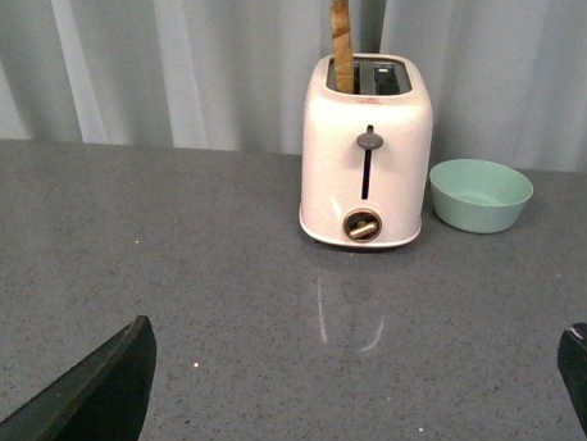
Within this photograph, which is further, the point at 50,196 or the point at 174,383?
the point at 50,196

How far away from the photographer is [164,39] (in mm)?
711

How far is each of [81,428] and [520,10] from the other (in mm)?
705

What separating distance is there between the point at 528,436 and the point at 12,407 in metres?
0.381

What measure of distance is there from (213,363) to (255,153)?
0.435 metres

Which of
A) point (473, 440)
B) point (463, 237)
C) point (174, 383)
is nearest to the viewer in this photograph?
point (473, 440)

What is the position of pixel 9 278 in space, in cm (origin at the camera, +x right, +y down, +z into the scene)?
(-28.6, 5.9, 52.0)

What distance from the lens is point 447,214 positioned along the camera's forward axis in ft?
1.941

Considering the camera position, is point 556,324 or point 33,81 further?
point 33,81

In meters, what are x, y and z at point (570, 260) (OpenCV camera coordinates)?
(0.302, 0.044, 0.545)

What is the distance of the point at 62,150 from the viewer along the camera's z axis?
0.807 meters

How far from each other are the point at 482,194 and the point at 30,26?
67.6 centimetres

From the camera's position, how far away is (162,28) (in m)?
0.704

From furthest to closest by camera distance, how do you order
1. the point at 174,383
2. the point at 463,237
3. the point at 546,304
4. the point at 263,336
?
1. the point at 463,237
2. the point at 546,304
3. the point at 263,336
4. the point at 174,383

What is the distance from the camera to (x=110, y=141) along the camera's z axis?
81.2 cm

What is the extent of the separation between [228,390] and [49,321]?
190 mm

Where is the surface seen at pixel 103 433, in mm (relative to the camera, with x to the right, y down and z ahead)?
(-30, 34, 81)

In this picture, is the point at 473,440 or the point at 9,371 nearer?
the point at 473,440

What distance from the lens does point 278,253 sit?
1.827 ft

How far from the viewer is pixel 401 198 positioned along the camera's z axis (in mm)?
510

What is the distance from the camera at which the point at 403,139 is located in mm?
478

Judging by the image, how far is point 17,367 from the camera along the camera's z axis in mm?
417

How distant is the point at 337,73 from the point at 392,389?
31.7 cm
